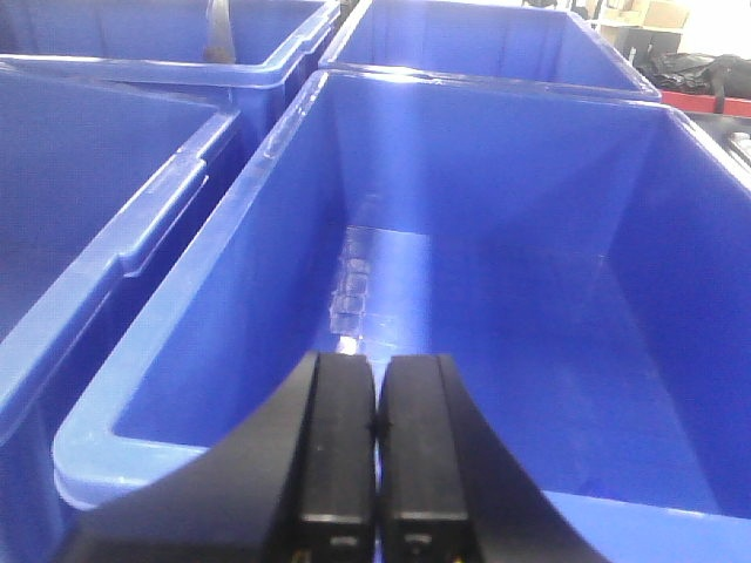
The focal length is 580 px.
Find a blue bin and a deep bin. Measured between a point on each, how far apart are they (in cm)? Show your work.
Blue bin: pixel (491, 43), depth ~ 92.7 cm
Deep bin: pixel (411, 216), depth ~ 62.4 cm
Difference across the image ~ 33.2 cm
Depth difference = 92.7 - 62.4 = 30.3 cm
Straight-line distance = sqrt(difference across the image**2 + depth difference**2) = sqrt(33.2**2 + 30.3**2) = 44.9 cm
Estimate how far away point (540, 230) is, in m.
0.61
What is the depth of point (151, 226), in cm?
31.8
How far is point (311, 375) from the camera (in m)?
0.11
